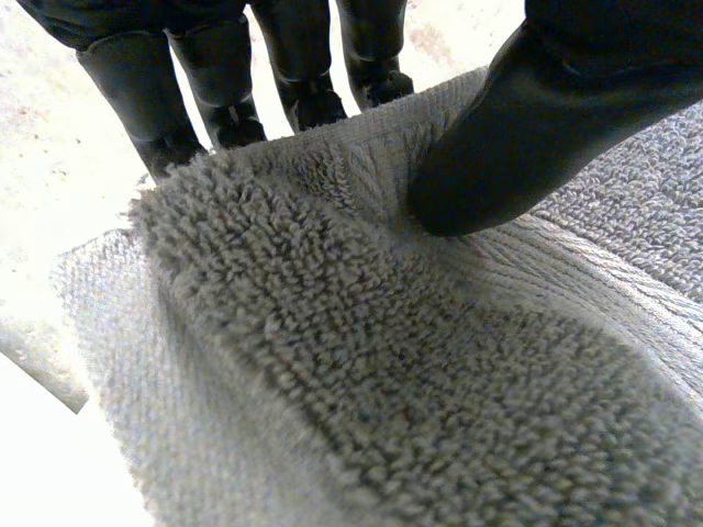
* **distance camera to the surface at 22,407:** 41.0 cm
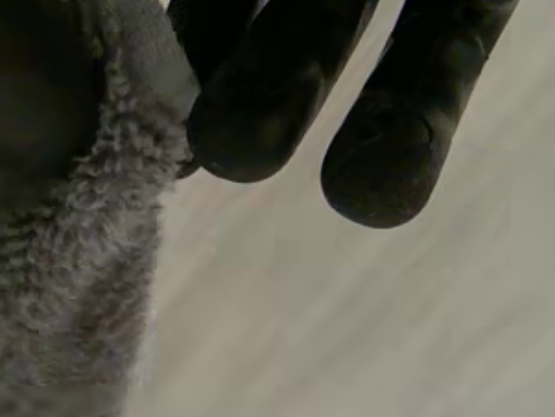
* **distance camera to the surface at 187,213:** 59.9 cm
